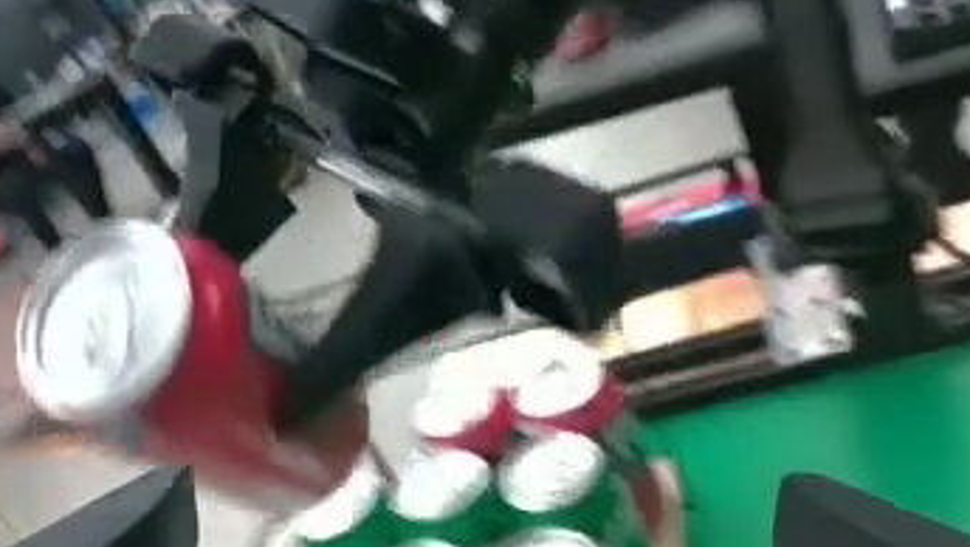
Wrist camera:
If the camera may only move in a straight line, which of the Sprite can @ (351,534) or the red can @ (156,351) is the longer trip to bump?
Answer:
The Sprite can
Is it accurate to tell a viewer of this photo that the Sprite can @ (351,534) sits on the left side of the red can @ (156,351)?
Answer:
No
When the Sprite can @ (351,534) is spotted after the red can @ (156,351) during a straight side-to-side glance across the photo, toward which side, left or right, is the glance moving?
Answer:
Right
